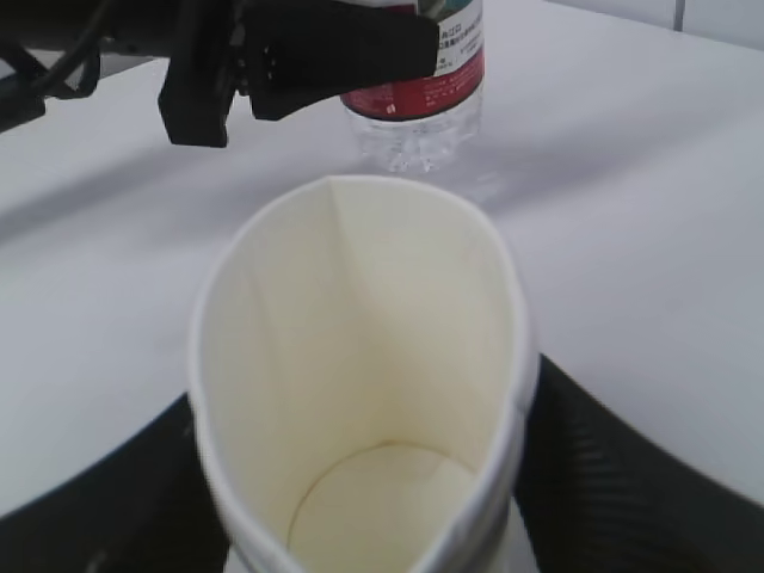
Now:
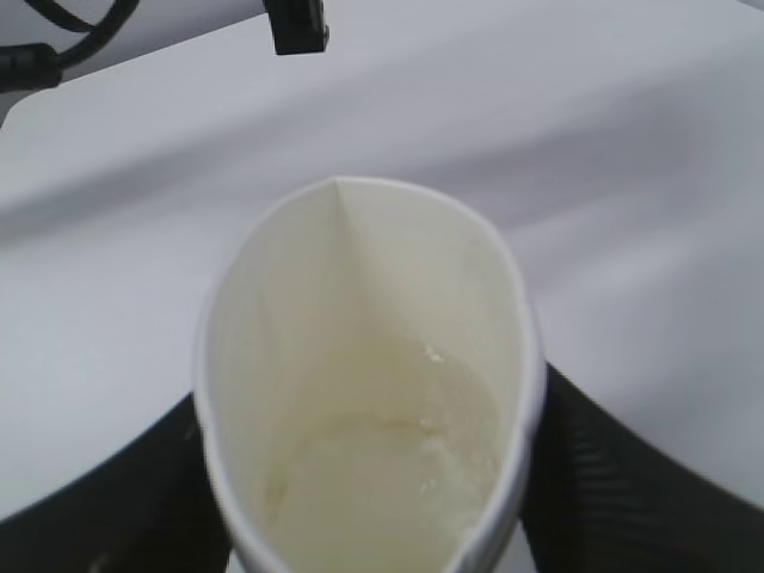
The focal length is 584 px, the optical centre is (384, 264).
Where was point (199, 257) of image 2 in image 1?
[125, 247]
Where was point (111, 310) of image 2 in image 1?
[35, 306]
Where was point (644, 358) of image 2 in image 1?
[558, 261]
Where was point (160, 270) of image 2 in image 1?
[84, 264]
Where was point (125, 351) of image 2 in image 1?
[54, 338]
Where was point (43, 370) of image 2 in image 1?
out of view
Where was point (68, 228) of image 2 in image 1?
out of view
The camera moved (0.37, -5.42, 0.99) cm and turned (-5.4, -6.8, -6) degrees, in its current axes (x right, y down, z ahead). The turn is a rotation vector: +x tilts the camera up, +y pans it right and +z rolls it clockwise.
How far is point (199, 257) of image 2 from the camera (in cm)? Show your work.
Same point in image 1: (125, 247)
Lens distortion: small
Without the rotation = (125, 247) rotated by (5.4, 6.8, 6) degrees = (208, 171)
Disparity in y = 171 - 257 = -86 px
Pixels from centre = 171 - 264 = -93 px
Depth = (focal length * move down - pixels from centre * move ahead) / disparity = (584 * (-5.42) - (-93) * 0.99) / (-86) = (-3165.28 - (-92.07)) / (-86) = -3073.21 / (-86) = 35.7 cm
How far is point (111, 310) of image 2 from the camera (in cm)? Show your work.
Same point in image 1: (35, 306)
Lens distortion: small
Without the rotation = (35, 306) rotated by (5.4, 6.8, 6) degrees = (124, 219)
Disparity in y = 219 - 310 = -91 px
Pixels from centre = 219 - 264 = -45 px
Depth = (focal length * move down - pixels from centre * move ahead) / disparity = (584 * (-5.42) - (-45) * 0.99) / (-91) = (-3165.28 - (-44.55)) / (-91) = -3120.73 / (-91) = 34.3 cm
